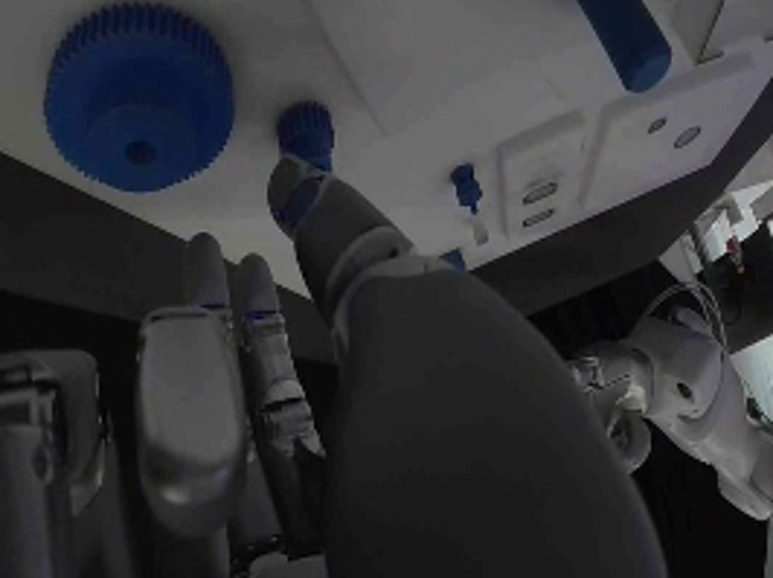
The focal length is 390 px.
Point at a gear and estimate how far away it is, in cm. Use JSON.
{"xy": [140, 94], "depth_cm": 9.2}
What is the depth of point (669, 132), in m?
0.20
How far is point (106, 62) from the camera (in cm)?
8.5
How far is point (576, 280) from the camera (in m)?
0.55
